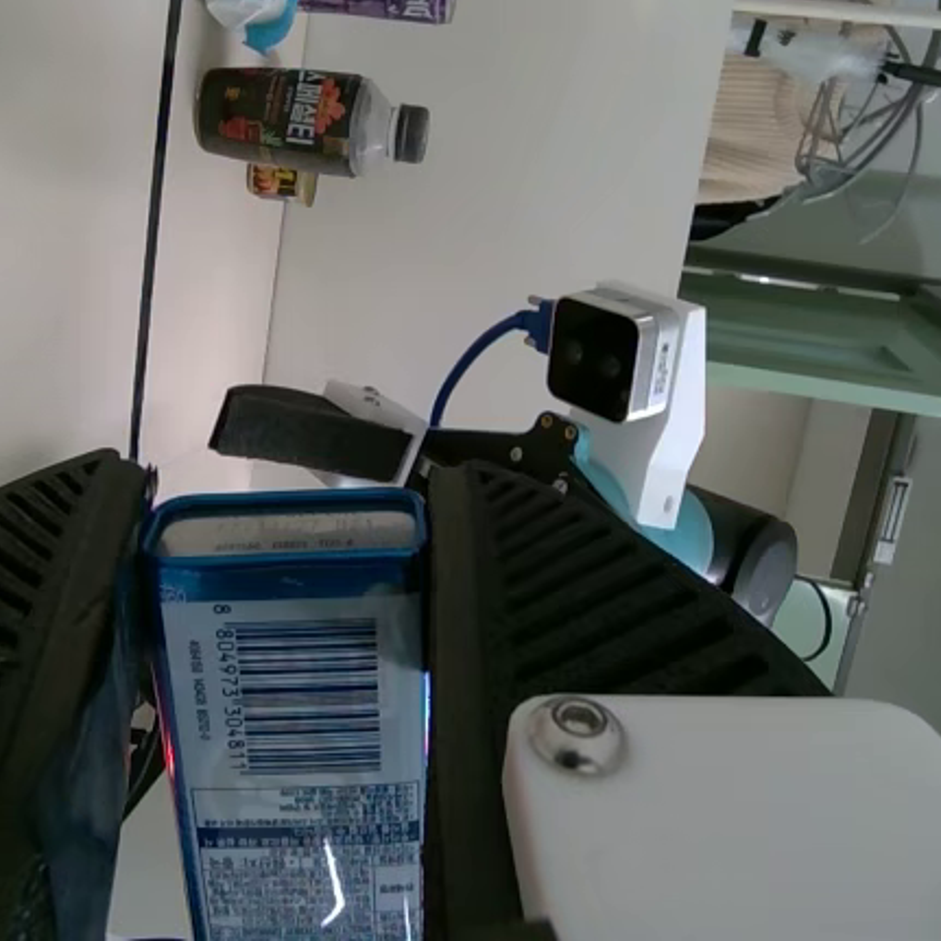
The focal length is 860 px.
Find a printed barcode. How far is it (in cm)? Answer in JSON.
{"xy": [308, 673], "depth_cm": 11.0}
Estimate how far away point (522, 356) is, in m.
0.819
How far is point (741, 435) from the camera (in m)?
2.381
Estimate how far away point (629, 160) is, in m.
0.777
